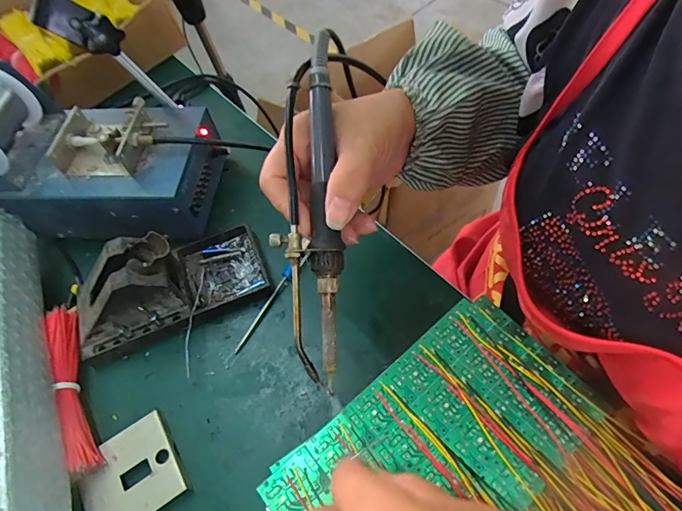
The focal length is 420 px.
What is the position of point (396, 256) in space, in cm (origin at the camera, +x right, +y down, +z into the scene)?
(4.8, 0.1, 36.9)

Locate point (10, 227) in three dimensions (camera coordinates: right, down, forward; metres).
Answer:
(-0.284, -0.024, 0.364)

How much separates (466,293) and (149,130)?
34.0 centimetres

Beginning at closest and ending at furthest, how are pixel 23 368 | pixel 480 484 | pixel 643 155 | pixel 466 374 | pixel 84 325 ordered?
pixel 643 155 → pixel 480 484 → pixel 466 374 → pixel 23 368 → pixel 84 325

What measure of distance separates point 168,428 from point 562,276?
11.51 inches

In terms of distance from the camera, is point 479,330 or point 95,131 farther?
point 95,131

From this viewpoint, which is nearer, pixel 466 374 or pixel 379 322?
pixel 466 374

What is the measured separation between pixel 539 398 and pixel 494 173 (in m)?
0.199

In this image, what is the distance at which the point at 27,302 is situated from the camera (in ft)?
1.095

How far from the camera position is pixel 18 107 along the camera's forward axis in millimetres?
387

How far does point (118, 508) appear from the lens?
0.284 metres

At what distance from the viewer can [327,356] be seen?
0.237m

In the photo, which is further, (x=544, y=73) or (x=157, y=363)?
(x=157, y=363)

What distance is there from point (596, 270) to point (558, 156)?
0.213ft

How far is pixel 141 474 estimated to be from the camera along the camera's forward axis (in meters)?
0.297

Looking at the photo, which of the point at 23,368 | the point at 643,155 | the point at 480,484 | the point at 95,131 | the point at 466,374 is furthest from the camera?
the point at 95,131

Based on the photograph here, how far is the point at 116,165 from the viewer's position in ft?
1.224

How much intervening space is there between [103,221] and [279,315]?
0.189m

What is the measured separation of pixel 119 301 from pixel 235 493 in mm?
162

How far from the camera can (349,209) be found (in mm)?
230

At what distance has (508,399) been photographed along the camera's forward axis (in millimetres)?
252

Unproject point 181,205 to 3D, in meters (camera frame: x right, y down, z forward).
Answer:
(-0.137, -0.043, 0.366)

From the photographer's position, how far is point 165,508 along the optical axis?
287 mm
